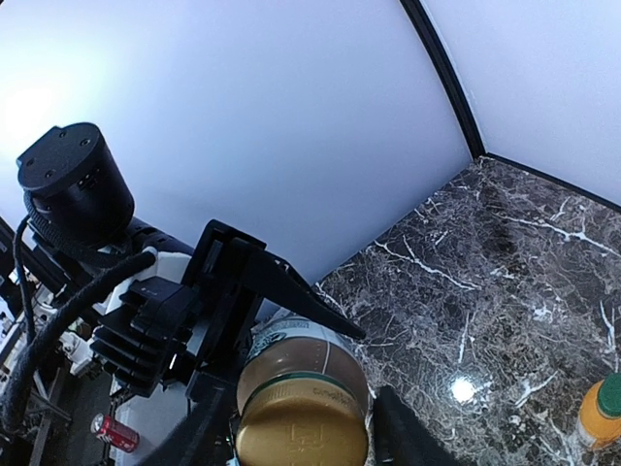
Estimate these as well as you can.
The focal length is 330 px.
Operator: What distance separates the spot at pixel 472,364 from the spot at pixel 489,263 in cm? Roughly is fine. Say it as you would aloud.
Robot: nineteen centimetres
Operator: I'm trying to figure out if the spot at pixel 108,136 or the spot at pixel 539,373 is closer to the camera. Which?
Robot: the spot at pixel 539,373
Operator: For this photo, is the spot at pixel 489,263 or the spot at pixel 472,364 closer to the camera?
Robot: the spot at pixel 472,364
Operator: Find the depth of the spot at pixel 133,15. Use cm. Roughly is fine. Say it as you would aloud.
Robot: forty-seven centimetres
